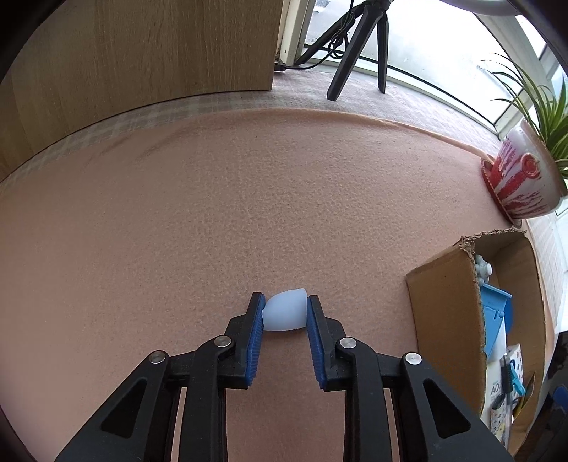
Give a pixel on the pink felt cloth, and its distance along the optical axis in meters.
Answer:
[248,195], 0.155 meters

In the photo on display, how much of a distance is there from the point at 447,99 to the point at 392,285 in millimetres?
599

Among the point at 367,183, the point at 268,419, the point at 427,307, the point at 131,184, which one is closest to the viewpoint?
the point at 268,419

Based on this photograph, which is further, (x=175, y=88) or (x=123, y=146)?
(x=175, y=88)

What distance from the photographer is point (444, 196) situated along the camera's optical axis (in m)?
0.199

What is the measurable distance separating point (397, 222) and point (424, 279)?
0.195 ft

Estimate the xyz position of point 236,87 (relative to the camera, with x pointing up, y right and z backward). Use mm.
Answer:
(185, -59, -210)

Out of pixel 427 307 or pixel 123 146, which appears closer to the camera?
pixel 427 307

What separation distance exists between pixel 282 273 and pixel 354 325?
5.8 cm

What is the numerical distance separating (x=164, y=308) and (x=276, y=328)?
0.227 feet

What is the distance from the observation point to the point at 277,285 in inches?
5.24

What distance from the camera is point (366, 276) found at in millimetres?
145

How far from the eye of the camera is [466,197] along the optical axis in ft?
0.696

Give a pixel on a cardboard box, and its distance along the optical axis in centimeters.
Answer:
(444, 302), 10.6 centimeters

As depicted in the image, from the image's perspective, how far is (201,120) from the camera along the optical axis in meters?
0.179

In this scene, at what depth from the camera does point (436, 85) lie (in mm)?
359

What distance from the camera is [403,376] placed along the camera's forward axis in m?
0.059

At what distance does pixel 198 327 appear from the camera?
0.377 feet

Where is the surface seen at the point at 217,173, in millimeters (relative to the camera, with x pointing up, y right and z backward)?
(53, -52, -158)
